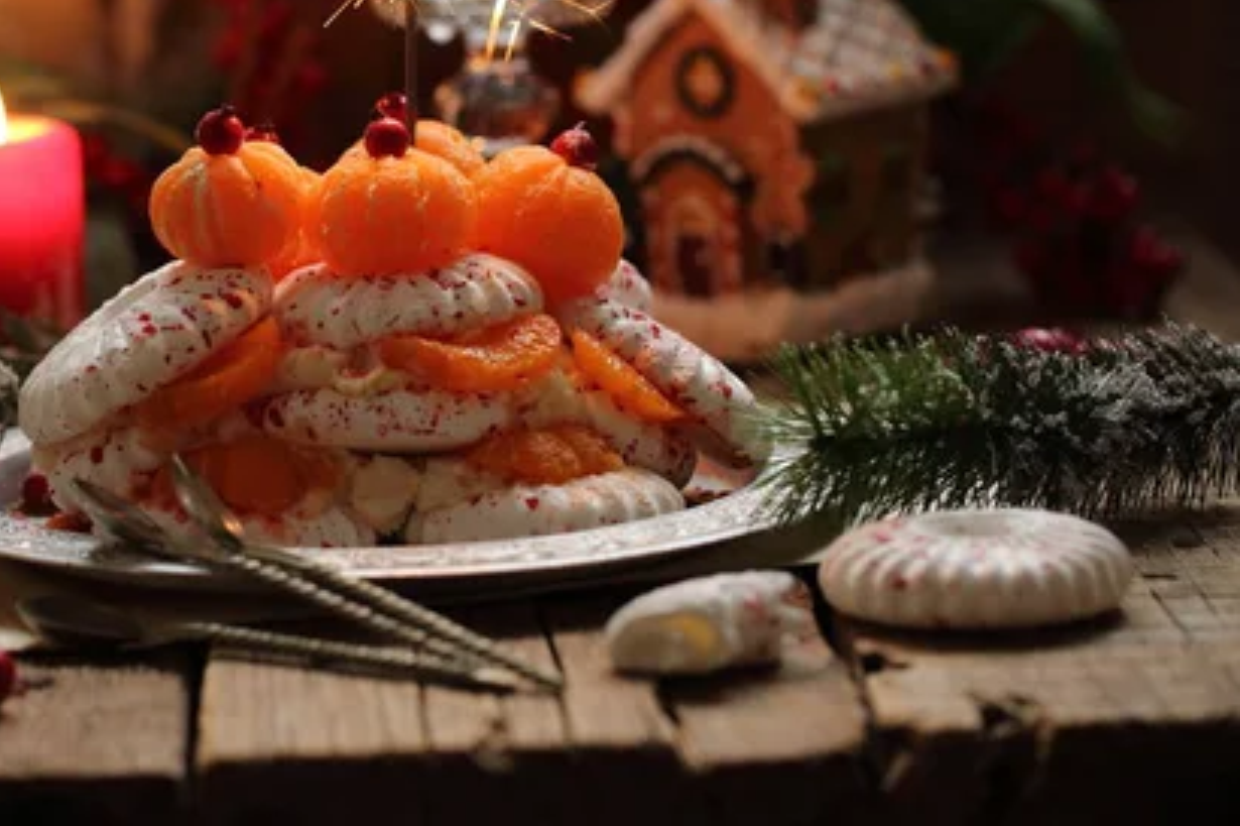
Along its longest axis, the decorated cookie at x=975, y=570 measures 9cm.
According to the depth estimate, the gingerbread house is 153cm from the camera.
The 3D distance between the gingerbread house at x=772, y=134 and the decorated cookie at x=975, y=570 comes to 33cm.
